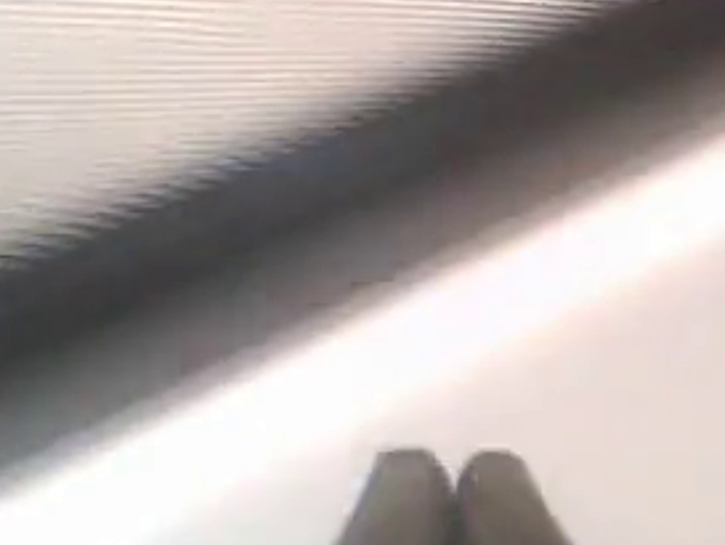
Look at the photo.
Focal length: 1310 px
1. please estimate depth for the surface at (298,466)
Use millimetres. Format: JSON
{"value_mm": 303}
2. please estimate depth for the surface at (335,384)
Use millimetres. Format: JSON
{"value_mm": 314}
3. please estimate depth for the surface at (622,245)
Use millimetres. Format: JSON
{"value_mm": 332}
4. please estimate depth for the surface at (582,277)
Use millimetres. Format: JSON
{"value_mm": 328}
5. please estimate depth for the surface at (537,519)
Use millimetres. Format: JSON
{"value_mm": 103}
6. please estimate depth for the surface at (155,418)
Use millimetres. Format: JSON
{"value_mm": 307}
